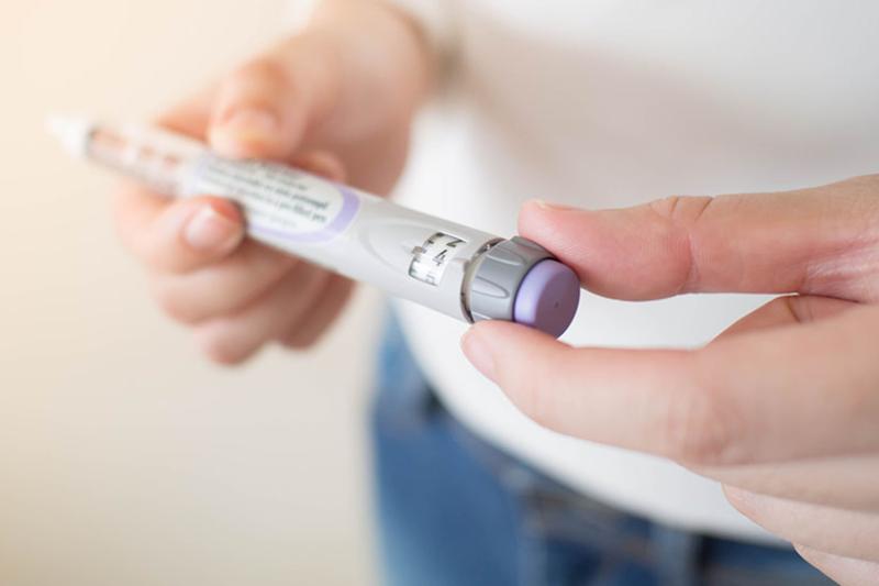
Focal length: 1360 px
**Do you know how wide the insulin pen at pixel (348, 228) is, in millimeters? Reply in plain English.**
The insulin pen at pixel (348, 228) is roughly 20 mm across.

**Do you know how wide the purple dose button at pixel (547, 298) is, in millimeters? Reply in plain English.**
The purple dose button at pixel (547, 298) is roughly 14 mm across.

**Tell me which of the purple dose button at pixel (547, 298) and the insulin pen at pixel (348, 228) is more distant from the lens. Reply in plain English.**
Of the purple dose button at pixel (547, 298) and the insulin pen at pixel (348, 228), the more remote from the camera is the insulin pen.

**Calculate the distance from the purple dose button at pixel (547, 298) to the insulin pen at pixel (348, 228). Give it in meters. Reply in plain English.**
The 3D distance between the purple dose button at pixel (547, 298) and the insulin pen at pixel (348, 228) comes to 0.07 m.

